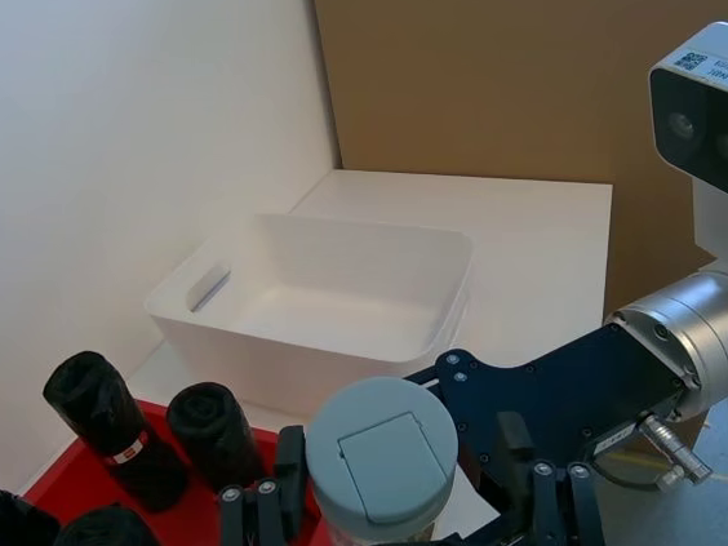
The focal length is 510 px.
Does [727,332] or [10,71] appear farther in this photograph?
[10,71]

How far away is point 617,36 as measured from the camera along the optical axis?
66.3cm

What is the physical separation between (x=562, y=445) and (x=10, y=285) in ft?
1.56

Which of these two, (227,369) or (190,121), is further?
(190,121)

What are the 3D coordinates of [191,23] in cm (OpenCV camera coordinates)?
(-20.6, -29.9, 61.3)

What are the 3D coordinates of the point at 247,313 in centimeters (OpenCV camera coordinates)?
(-14.5, 5.0, 64.1)

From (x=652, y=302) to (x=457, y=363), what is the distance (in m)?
0.10

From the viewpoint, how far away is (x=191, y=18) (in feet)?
2.01

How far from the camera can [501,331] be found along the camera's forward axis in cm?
56.5

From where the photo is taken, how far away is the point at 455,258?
0.55m

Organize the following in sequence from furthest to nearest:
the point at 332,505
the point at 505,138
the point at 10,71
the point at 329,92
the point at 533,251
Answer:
the point at 329,92
the point at 505,138
the point at 533,251
the point at 10,71
the point at 332,505

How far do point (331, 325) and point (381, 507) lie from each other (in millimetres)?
453

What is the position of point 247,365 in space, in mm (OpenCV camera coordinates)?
(-108, 86, 475)

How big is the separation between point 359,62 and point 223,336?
56.1cm

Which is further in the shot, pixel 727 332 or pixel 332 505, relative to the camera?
pixel 727 332

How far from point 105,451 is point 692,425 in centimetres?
108.5

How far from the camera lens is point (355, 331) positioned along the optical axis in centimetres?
59.6

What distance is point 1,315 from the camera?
1.493 feet

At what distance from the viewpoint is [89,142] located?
0.51 m

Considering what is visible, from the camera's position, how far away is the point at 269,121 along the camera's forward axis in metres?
0.78

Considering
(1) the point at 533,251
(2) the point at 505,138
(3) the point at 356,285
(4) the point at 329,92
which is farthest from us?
(4) the point at 329,92

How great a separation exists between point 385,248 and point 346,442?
0.42 metres

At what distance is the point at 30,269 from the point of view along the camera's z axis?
47.3 cm
